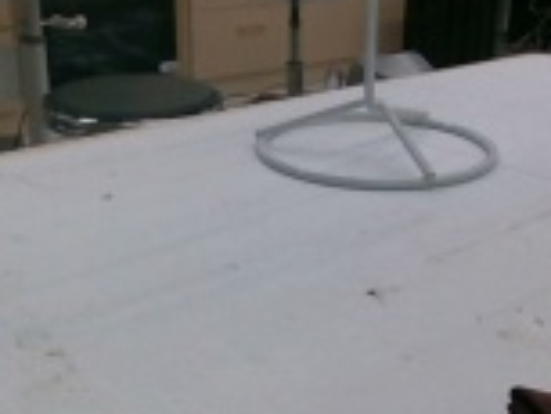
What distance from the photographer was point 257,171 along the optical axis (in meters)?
0.427

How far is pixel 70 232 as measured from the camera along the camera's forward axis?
0.342 meters

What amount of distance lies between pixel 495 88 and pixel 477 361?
0.426 meters

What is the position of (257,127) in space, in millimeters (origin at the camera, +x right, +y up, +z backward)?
(-11, 51, -505)

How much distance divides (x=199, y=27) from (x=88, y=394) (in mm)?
2879

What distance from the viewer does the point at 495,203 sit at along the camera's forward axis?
0.384 m

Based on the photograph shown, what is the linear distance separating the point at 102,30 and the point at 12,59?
88.3 centimetres

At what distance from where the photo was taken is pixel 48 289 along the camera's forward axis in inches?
11.45

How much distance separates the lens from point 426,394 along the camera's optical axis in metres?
0.232

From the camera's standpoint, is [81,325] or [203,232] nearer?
[81,325]

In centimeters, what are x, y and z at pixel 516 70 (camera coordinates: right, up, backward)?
(22.0, 12.5, -71.1)

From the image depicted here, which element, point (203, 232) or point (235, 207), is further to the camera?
point (235, 207)

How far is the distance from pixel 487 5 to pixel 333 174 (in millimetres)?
1619

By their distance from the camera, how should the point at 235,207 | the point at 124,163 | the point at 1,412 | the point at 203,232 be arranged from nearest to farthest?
the point at 1,412 → the point at 203,232 → the point at 235,207 → the point at 124,163

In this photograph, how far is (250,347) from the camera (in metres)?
0.255

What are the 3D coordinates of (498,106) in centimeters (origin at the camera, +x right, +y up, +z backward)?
(16.4, 7.4, -57.1)

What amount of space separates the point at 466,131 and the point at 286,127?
11.3cm

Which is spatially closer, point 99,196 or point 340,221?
point 340,221

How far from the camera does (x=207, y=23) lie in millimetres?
3013

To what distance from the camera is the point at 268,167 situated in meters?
0.432

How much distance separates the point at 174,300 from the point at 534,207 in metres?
0.193

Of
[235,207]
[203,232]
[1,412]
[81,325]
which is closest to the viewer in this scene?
[1,412]

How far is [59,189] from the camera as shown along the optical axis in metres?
0.394
